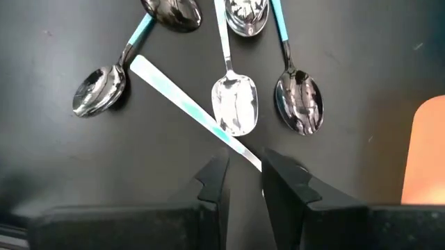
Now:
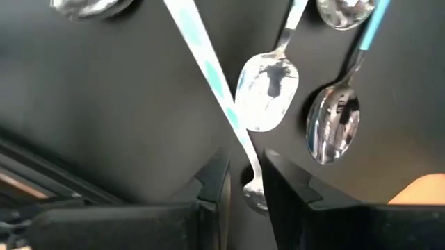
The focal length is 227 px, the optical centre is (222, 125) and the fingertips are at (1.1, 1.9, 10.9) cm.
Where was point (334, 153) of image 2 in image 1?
[311, 117]
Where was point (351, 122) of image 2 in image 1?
[309, 86]
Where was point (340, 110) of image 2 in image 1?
[295, 83]
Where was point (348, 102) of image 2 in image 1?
[296, 74]
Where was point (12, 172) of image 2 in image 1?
out of view
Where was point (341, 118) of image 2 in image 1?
[300, 88]
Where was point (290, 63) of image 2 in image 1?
[239, 75]
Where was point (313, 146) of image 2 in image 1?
[295, 126]
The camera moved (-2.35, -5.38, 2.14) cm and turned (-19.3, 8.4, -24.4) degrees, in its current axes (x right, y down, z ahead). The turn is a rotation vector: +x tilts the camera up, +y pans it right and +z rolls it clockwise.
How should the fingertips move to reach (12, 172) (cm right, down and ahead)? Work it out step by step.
Match in image 1: out of view, so can't triangulate
Estimated depth: about 18.7 cm
Right of the camera: about -17.5 cm
Down from the camera: about 3.9 cm
Offset = (right, down, depth) - fingertips = (-17.5, 3.9, 18.7) - (1.1, 1.9, 10.9) = (-18.6, 2.0, 7.8) cm
Between the fingers? no
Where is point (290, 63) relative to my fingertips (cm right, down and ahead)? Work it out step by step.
Match in image 1: (239, 75)
Lens distortion: small
Corrected for the turn = (239, 75) rotated by (19.3, -8.4, 24.4) degrees = (246, -6)
Parallax in y = -6 - 63 = -69 px
Pixels from centre = -6 - 125 = -131 px
Depth = (focal length * move down - pixels from centre * move ahead) / parallax = (227 * (-5.38) - (-131) * 2.14) / (-69) = (-1221.26 - (-280.34)) / (-69) = -940.92 / (-69) = 13.6 cm
Right of the camera = (x - centre x) * depth / focal length = (290 - 222) * 13.6 / 227 = 4.1 cm
Down from the camera = (y - centre y) * depth / focal length = (63 - 125) * 13.6 / 227 = -3.7 cm
Offset = (right, down, depth) - fingertips = (4.1, -3.7, 13.6) - (1.1, 1.9, 10.9) = (3.0, -5.6, 2.7) cm
Between the fingers? no
